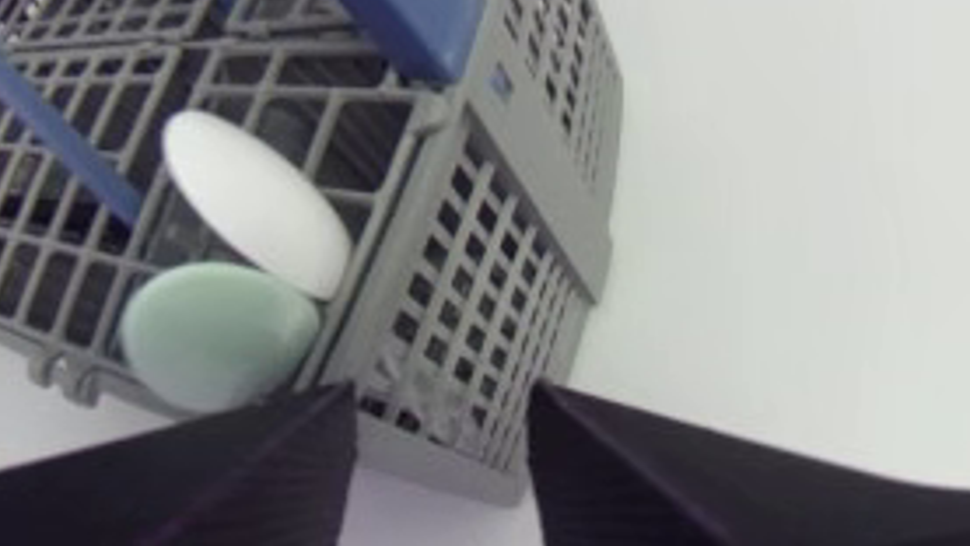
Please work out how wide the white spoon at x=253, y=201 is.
0.015 m
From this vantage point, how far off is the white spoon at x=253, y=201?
0.111 m
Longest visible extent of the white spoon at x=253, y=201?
0.035 m
